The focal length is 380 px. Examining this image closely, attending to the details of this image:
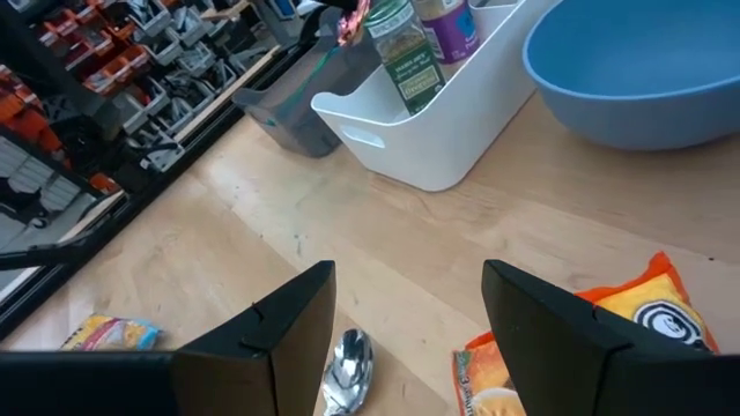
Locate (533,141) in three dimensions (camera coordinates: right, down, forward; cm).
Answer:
(12.8, -5.4, 29.4)

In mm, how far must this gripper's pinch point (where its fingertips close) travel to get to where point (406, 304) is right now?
154

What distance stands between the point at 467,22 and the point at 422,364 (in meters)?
0.305

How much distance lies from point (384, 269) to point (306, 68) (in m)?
0.337

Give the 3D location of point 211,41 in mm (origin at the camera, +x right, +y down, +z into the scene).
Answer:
(-869, -915, 2008)

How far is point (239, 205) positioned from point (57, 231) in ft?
12.111

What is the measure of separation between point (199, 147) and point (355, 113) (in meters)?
0.360

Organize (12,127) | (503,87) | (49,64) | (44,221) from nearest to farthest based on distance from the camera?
(503,87) → (49,64) → (12,127) → (44,221)

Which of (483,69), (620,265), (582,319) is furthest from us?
(483,69)

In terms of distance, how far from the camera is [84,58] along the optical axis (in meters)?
1.762

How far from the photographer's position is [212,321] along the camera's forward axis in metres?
0.340

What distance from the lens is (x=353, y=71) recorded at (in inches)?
15.00

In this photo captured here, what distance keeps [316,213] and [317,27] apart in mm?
443

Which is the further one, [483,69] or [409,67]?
[409,67]

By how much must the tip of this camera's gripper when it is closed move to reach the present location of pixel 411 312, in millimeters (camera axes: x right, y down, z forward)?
(16, 50, 141)

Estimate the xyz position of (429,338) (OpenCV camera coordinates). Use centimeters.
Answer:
(3.6, 8.0, 23.3)

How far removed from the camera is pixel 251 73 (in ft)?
2.484

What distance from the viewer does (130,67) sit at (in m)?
1.851

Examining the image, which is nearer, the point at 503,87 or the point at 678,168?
the point at 678,168

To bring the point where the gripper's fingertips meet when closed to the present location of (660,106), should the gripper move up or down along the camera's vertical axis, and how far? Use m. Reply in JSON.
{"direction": "up", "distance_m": 0.069}

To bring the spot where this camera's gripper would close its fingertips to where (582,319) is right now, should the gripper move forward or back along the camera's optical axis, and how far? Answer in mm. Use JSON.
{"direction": "back", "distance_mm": 41}

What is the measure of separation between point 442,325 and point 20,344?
583mm

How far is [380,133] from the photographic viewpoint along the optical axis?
0.268 meters

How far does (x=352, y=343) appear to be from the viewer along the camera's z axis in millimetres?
230

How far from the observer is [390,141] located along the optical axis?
27.0 cm

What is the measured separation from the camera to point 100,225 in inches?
22.02

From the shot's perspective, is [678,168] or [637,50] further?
[637,50]
